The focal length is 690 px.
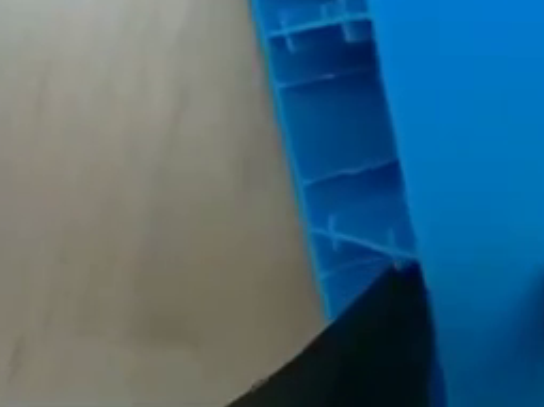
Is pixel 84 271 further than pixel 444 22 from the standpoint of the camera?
Yes

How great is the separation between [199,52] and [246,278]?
0.036 m

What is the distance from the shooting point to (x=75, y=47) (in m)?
0.099

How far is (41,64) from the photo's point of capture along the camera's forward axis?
0.098 m

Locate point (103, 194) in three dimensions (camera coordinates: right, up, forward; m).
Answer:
(-0.023, 0.001, 0.104)

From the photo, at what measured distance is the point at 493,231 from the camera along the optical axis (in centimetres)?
8.7

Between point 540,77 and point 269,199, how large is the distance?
4.7 cm

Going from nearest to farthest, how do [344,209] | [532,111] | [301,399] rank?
[301,399] < [532,111] < [344,209]

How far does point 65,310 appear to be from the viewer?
0.343ft

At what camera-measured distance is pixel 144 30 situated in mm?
102

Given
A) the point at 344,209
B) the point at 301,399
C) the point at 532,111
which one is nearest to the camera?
the point at 301,399

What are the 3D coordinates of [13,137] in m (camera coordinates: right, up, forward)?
(-0.033, 0.009, 0.099)

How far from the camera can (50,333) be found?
10.4 cm

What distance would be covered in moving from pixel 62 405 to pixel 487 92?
0.074 meters

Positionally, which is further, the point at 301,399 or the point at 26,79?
the point at 26,79

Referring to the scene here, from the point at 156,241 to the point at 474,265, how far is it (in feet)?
0.155

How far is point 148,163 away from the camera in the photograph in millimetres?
105

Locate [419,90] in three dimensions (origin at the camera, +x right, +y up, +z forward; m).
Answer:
(0.018, 0.014, 0.082)

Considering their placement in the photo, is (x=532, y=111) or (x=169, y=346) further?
(x=169, y=346)

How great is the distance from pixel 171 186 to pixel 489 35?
0.168ft

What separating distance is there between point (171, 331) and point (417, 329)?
43 millimetres

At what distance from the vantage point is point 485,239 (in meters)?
0.087

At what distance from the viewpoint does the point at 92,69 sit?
101 mm
